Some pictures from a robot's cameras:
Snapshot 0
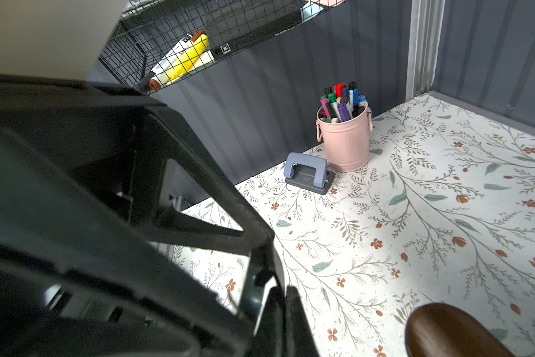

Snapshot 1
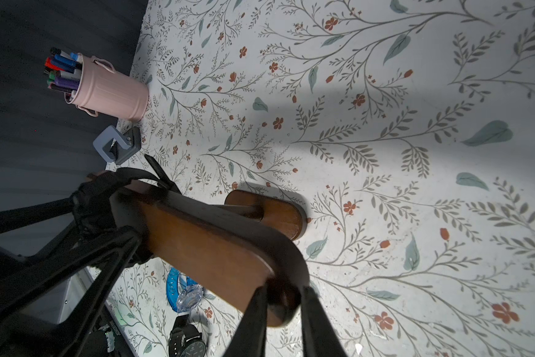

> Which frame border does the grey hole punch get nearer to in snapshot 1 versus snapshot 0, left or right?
left
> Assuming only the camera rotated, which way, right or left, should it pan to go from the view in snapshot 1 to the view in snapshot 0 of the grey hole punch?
left
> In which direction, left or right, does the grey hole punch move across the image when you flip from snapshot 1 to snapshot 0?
right
